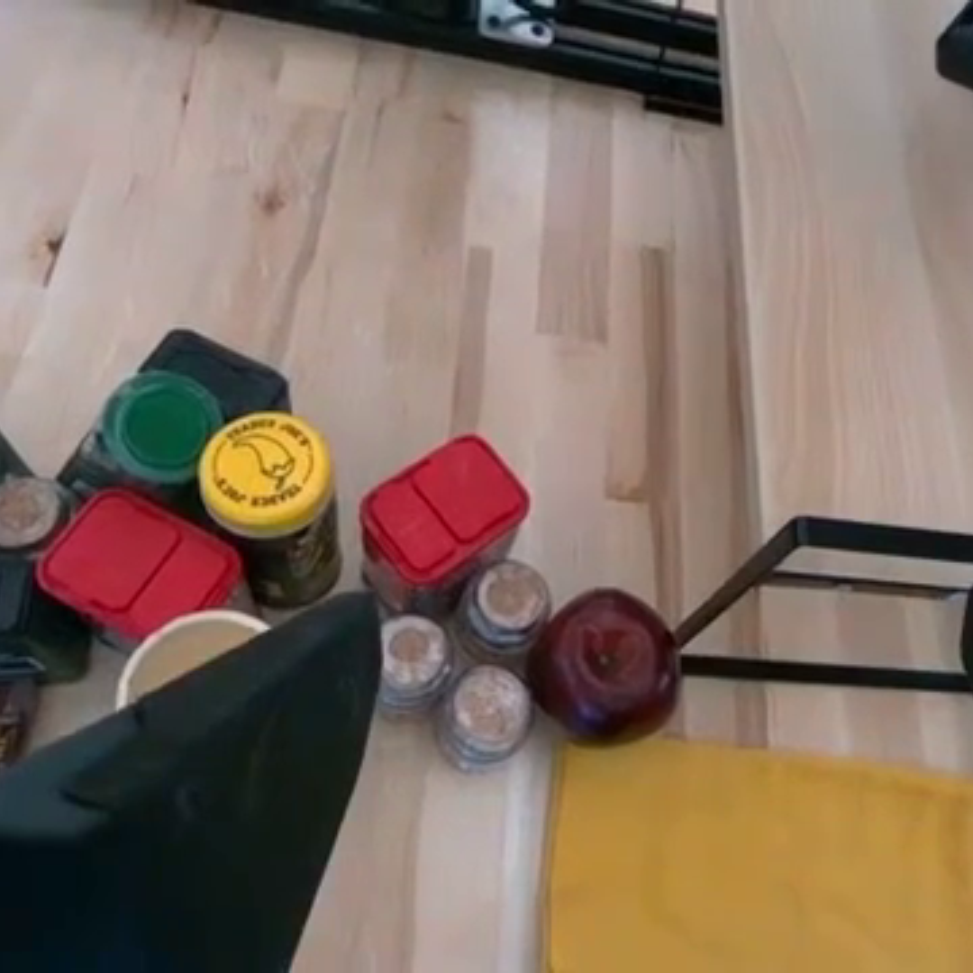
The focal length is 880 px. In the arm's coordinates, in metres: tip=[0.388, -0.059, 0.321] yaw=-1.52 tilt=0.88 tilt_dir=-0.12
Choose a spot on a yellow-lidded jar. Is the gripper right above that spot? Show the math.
Yellow-lidded jar: at (266, 474)
Where the gripper would land: (463, 869)
Gap right in the picture ≈ -0.094 m
Gap up in the picture ≈ 0.127 m
Picture right, in the arm's axes = (cos(yaw), sin(yaw)) = (cos(-1.52), sin(-1.52)) = (0.051, -0.999)
Picture up, in the arm's axes = (-sin(yaw), cos(yaw)) = (0.999, 0.051)
Move = gap right × picture right + gap up × picture up = -0.094 × (0.051, -0.999) + 0.127 × (0.999, 0.051) = (0.122, 0.100) m
New position = tip + move = (0.388, -0.059) + (0.122, 0.100) = (0.510, 0.041) m
Length of the move = √(0.122² + 0.100²) = 0.158 m
Lined up (within 0.02 m)? 0.158 ≥ 0.02, so no
